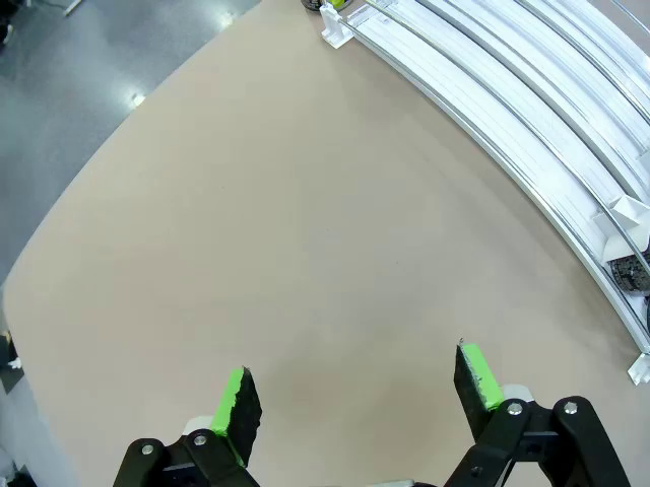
| camera depth of the spot at (115, 288) (mm) | 287 |
| range the spot at (449, 120) to the spot at (139, 270) (mm) | 273 |
| the spot at (139, 270) observed depth (mm) | 283 |
| straight-line distance the spot at (115, 288) to the spot at (371, 174) (mm) | 236 |
